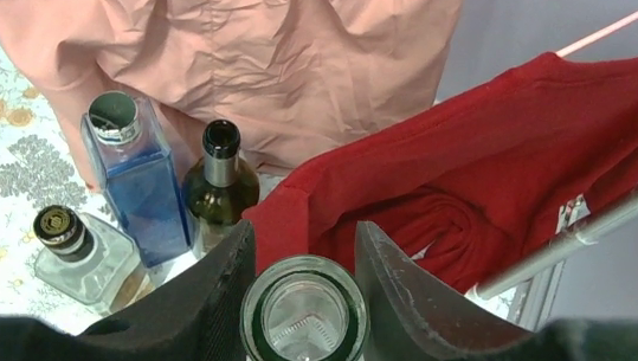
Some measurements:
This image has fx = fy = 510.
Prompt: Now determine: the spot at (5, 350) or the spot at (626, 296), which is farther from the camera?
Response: the spot at (626, 296)

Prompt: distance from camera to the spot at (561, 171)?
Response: 60.8 cm

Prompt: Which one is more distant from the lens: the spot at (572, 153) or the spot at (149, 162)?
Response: the spot at (572, 153)

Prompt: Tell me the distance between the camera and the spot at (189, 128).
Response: 59.4 cm

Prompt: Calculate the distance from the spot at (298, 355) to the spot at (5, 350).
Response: 9.0 cm

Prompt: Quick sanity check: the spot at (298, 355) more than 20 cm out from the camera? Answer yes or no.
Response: no

